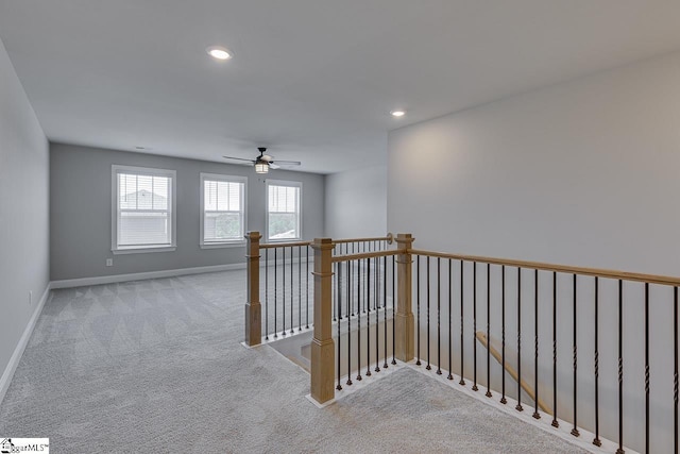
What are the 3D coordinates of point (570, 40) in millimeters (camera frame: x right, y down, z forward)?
(1623, -1312, 2277)

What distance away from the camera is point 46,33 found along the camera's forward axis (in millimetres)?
2195

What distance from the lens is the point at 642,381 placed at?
2.54m

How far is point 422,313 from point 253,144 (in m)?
3.80

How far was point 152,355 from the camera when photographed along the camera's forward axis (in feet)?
9.62

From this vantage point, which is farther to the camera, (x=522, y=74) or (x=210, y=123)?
(x=210, y=123)

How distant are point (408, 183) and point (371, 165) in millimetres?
3254

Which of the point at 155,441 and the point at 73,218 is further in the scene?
the point at 73,218

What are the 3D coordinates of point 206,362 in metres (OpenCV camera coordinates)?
(-1.16, 1.17, 2.81)

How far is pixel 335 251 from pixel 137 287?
150 inches

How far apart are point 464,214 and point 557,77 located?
61.4 inches

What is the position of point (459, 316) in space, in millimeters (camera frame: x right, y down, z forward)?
(1421, 1061, 3836)

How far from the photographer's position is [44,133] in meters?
4.69

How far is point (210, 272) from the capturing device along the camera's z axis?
7.02m

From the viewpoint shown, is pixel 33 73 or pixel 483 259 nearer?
pixel 483 259

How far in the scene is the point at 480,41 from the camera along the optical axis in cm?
230

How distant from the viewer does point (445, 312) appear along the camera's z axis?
3.95 meters

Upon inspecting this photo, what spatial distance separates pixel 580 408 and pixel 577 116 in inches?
104

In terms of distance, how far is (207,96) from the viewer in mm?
3338

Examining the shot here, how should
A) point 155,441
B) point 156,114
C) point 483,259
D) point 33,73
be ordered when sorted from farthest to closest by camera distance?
point 156,114 → point 33,73 → point 483,259 → point 155,441

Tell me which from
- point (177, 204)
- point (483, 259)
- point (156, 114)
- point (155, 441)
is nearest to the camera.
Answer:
point (155, 441)

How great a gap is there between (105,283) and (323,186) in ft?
17.7

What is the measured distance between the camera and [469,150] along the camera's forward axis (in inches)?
146
